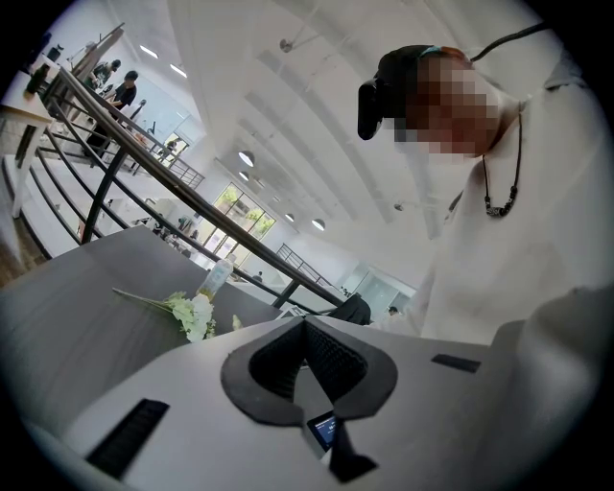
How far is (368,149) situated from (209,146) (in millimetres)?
5507

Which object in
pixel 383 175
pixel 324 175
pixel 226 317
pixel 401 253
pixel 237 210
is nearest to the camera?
pixel 226 317

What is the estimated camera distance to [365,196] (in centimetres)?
393.0

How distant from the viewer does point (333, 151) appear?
324.6cm

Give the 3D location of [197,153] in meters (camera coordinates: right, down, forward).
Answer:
(-3.795, -3.247, 3.920)

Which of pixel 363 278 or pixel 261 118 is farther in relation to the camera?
pixel 363 278

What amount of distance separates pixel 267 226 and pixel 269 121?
520.1 centimetres

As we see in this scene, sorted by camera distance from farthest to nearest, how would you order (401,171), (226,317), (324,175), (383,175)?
(324,175)
(383,175)
(401,171)
(226,317)

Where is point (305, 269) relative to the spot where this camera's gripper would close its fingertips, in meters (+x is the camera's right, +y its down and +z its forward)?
(0.031, 1.015, 6.135)

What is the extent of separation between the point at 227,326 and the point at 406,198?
3.915 m

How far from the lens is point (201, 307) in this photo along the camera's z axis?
332 mm

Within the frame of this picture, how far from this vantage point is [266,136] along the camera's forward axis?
397.0 cm

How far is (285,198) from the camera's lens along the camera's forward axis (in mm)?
6909

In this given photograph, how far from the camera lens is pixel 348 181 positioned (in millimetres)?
3870

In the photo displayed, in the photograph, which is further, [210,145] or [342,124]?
[210,145]

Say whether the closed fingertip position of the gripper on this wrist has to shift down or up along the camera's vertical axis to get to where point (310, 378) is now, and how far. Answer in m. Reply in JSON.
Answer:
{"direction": "down", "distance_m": 0.458}

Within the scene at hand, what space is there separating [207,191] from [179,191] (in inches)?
266.43

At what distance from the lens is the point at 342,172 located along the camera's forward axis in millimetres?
3672

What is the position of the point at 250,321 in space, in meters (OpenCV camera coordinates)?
(-0.239, 0.340, 0.580)

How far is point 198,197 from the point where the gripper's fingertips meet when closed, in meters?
0.831

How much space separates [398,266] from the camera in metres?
3.587

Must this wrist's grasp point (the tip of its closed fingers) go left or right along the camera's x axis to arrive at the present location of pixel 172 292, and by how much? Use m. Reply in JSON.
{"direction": "left", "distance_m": 0.444}

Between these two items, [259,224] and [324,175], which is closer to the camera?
[324,175]

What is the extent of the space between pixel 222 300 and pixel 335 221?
640.0 centimetres

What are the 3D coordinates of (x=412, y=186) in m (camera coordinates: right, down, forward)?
(2.278, -1.256, 2.542)

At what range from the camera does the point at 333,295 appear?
1.292 m

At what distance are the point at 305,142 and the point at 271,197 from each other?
3810mm
